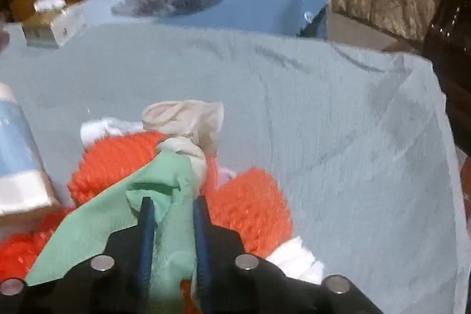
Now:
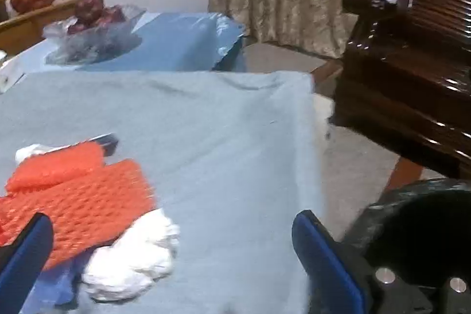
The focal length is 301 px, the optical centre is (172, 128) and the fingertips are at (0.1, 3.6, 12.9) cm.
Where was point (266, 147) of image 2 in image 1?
[407, 152]
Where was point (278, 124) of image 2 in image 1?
[416, 123]
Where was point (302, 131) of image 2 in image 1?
[447, 139]
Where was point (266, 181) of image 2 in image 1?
[414, 201]
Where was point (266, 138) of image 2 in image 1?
[406, 139]
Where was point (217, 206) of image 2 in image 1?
[361, 227]
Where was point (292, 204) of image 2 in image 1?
[448, 240]
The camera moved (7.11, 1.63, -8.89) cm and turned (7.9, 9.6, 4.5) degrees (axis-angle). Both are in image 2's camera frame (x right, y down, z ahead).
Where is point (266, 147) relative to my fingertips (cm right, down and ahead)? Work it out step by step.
Same point in image 1: (407, 152)
Lens distortion: too large to triangulate
Depth by eye ≈ 32.7 cm
Right of the camera ≈ 10.6 cm
Down from the camera ≈ 2.1 cm
From the fingertips = (right, down, depth) - fingertips = (10.6, 2.1, 32.7) - (0.1, 3.6, 12.9) = (10.5, -1.5, 19.8) cm
Would the fingertips close on that exact spot? no
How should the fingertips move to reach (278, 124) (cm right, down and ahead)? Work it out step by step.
Same point in image 1: (416, 123)
Lens distortion: too large to triangulate
Depth by eye ≈ 34.2 cm
Right of the camera ≈ 12.6 cm
Down from the camera ≈ -0.5 cm
From the fingertips = (right, down, depth) - fingertips = (12.6, -0.5, 34.2) - (0.1, 3.6, 12.9) = (12.5, -4.1, 21.3) cm
Would the fingertips close on that exact spot? no
